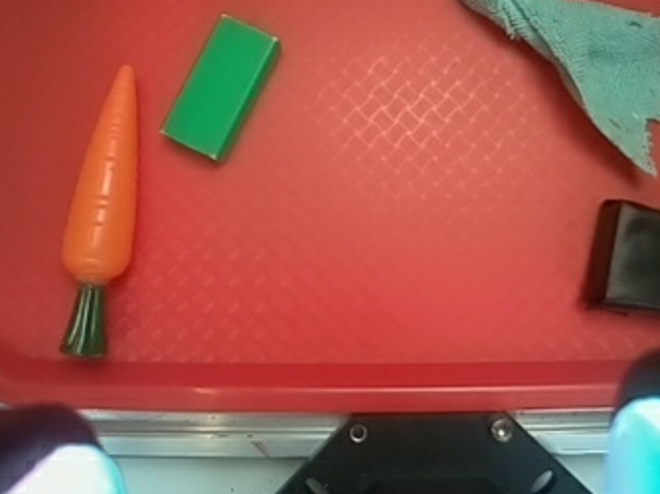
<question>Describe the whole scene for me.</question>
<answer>A red tray with a woven texture holds a plastic-looking orange carrot, a green rectangular block, a dark block-like object and a teal cloth. The dark object and the cloth are partly cut off at the right side of the view. Below the tray are a metal rail and a black bracket, with the gripper's blurry finger tips at the bottom corners.</answer>
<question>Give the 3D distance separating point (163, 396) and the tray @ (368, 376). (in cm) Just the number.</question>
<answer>9.3</answer>
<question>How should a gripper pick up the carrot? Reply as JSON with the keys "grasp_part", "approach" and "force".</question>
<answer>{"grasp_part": "the thick part of the orange body", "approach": "from above, with the fingers closing across its width", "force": "gentle but firm, as the surface looks smooth"}</answer>
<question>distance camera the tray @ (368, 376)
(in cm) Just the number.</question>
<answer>30.3</answer>
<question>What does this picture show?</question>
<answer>It shows a robot gripper's view of a red tray with a few objects in it, including a toy-like carrot and a green block.</answer>
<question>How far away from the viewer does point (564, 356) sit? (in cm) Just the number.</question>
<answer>30.6</answer>
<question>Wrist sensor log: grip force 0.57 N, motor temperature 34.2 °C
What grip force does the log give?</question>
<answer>The log gives a grip force of 0.57 N.</answer>
